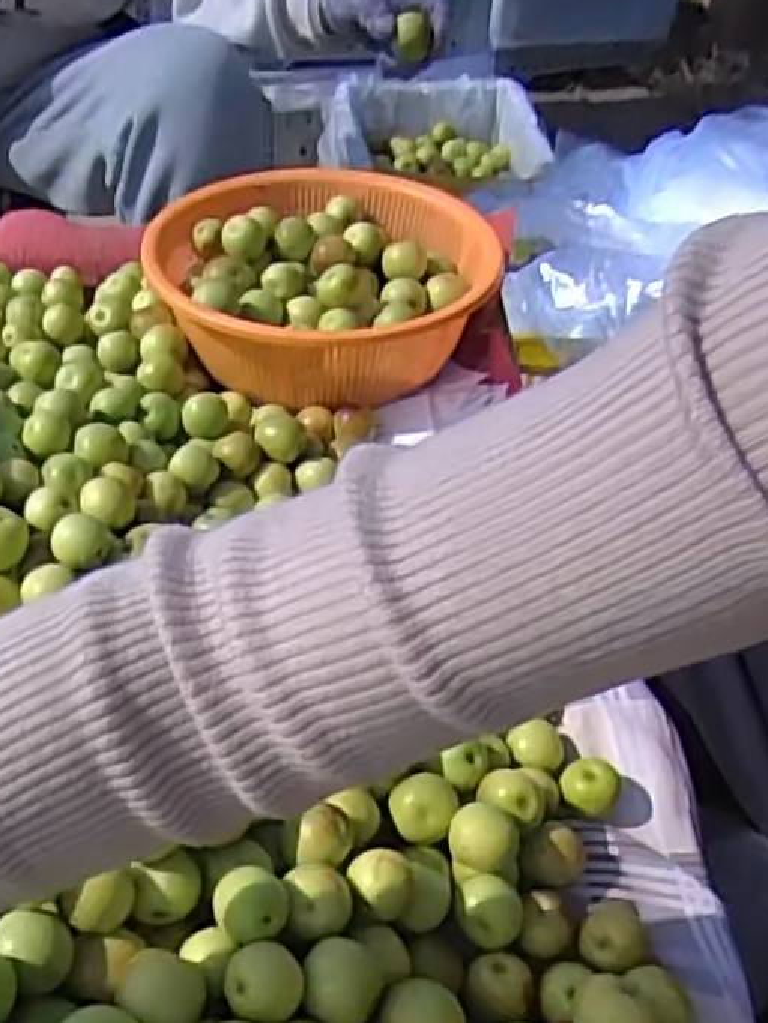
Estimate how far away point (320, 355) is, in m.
0.750
